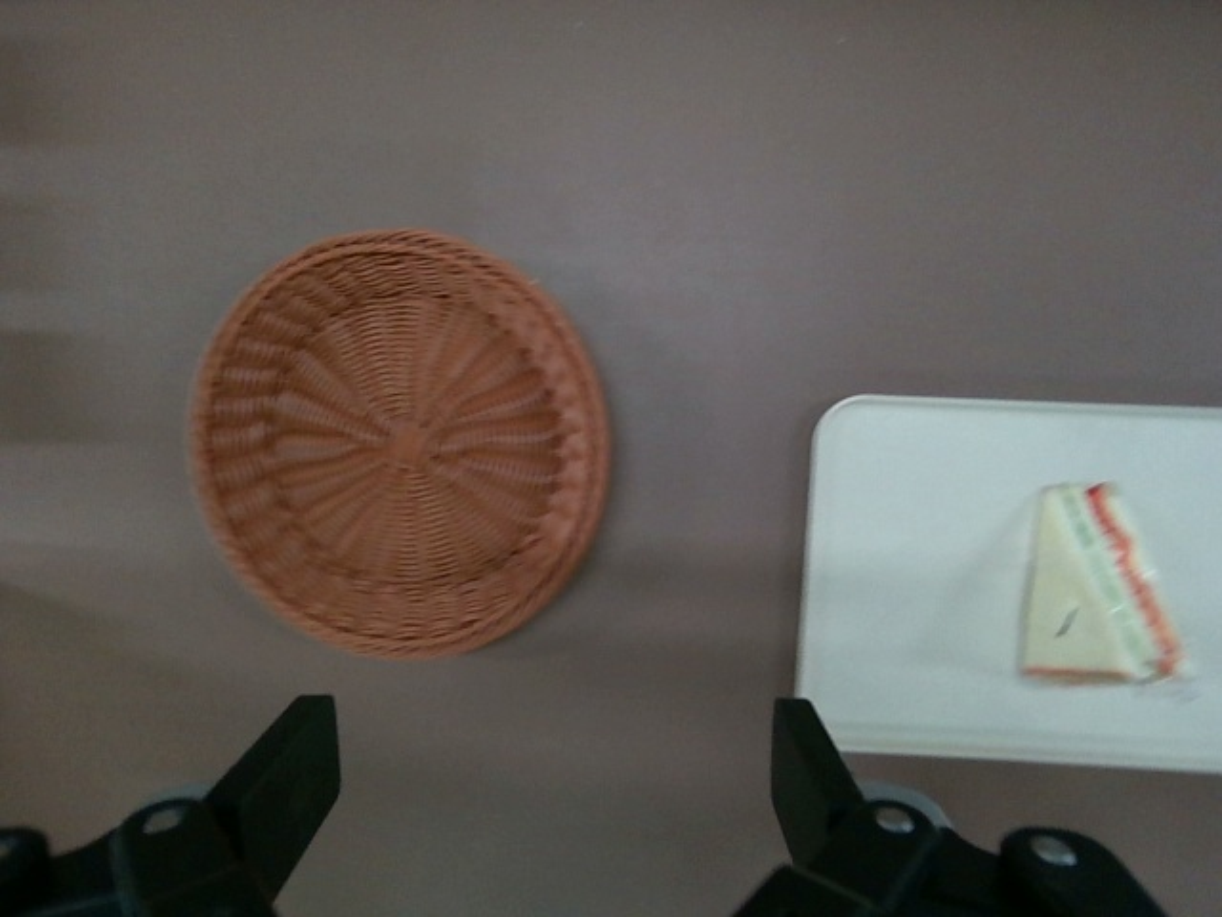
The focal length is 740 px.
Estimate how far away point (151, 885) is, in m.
0.09
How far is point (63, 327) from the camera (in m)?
0.56
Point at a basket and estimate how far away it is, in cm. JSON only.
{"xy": [400, 440], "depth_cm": 54.5}
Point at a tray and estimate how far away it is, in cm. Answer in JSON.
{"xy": [917, 574], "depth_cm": 54.4}
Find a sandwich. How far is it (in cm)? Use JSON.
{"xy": [1095, 589], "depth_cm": 53.7}
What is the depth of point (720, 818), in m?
0.57
